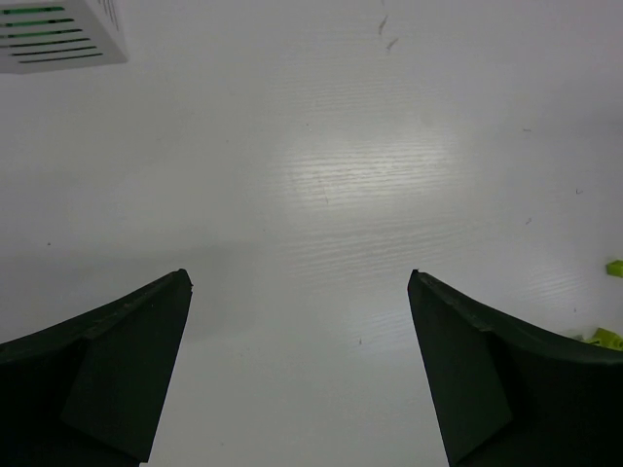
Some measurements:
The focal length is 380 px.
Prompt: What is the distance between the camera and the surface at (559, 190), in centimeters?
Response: 37.7

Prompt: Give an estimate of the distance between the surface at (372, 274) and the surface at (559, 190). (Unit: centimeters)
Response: 21.2

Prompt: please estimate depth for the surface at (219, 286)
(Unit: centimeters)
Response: 30.8

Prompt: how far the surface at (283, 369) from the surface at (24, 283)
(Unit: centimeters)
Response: 20.8

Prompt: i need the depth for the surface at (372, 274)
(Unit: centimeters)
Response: 33.9

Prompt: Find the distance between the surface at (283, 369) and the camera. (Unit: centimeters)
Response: 32.9

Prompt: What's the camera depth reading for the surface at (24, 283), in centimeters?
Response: 27.4

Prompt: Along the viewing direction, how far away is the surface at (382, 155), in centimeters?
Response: 32.9

